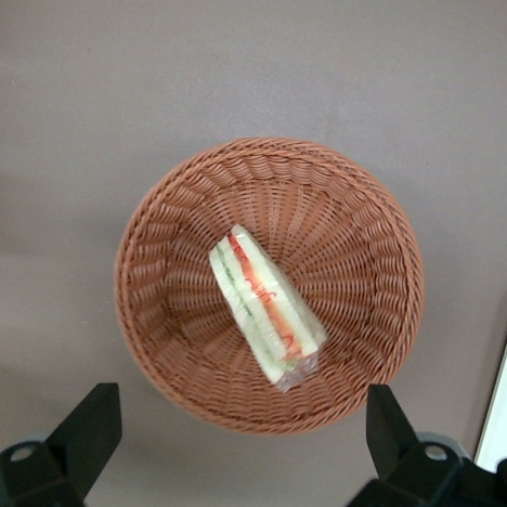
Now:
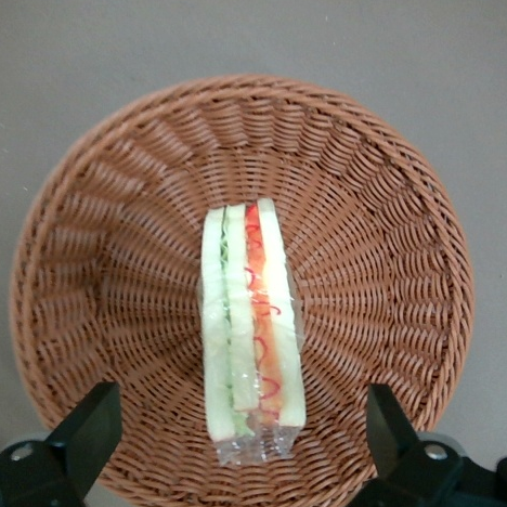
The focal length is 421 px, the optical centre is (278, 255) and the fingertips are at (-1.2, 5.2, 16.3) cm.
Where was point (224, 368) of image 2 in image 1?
[260, 343]
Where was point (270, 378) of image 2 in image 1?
[286, 335]
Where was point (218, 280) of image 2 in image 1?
[234, 295]
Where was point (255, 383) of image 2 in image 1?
[280, 343]
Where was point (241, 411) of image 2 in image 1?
[280, 361]
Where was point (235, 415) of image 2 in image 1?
[278, 364]
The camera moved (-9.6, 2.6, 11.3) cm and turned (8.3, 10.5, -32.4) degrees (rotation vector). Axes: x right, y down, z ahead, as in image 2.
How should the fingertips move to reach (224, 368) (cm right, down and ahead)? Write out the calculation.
Match in image 1: (260, 343)
Lens distortion: small
With the camera's turn undone = (260, 343) rotated by (-8.3, -10.5, 32.4) degrees = (117, 362)
Parallax in x = 117 - 224 = -107 px
Pixels from centre = 117 - 278 = -161 px
Depth = (focal length × move right - pixels from centre × move ahead) / parallax = (421 × (-9.6) - (-161) × 11.3) / (-107) = (-4041.6 - (-1819.3)) / (-107) = -2222.3 / (-107) = 20.8 cm
Right of the camera = (x - centre x) × depth / focal length = (224 - 278) × 20.8 / 421 = -2.7 cm
Down from the camera = (y - centre y) × depth / focal length = (368 - 255) × 20.8 / 421 = 5.6 cm
From the fingertips = (right, down, depth) - fingertips = (-2.7, 5.6, 20.8) - (-1.2, 5.2, 16.3) = (-1.5, 0.4, 4.5) cm
If I closed now, would that point be between the fingertips? no
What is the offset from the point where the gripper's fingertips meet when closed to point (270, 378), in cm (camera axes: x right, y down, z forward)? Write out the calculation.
Match in image 1: (286, 335)
Lens distortion: small
With the camera's turn undone = (286, 335) rotated by (-8.3, -10.5, 32.4) degrees = (146, 369)
Parallax in x = 146 - 270 = -124 px
Pixels from centre = 146 - 278 = -132 px
Depth = (focal length × move right - pixels from centre × move ahead) / parallax = (421 × (-9.6) - (-132) × 11.3) / (-124) = (-4041.6 - (-1491.6)) / (-124) = -2550 / (-124) = 20.6 cm
Right of the camera = (x - centre x) × depth / focal length = (270 - 278) × 20.6 / 421 = -0.4 cm
Down from the camera = (y - centre y) × depth / focal length = (378 - 255) × 20.6 / 421 = 6.0 cm
From the fingertips = (right, down, depth) - fingertips = (-0.4, 6.0, 20.6) - (-1.2, 5.2, 16.3) = (0.8, 0.8, 4.3) cm
If I closed now, would that point be between the fingertips? no
